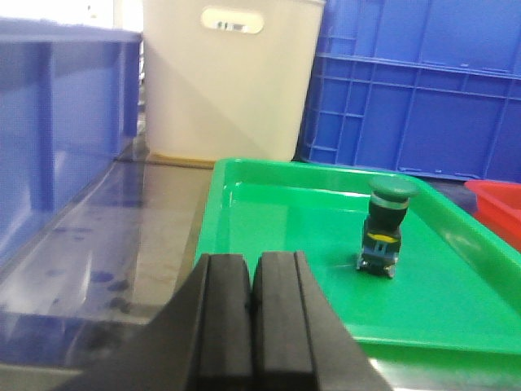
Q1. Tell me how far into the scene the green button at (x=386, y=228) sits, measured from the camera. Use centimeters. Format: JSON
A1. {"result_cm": 31.3}

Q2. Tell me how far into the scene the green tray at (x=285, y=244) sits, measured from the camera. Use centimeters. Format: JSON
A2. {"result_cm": 36.2}

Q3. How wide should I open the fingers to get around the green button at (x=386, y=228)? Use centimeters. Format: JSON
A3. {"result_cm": 2.7}

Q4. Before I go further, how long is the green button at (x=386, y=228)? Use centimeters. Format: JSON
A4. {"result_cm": 8.0}

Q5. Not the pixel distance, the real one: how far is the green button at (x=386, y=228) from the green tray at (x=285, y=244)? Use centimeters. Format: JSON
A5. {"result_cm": 9.1}

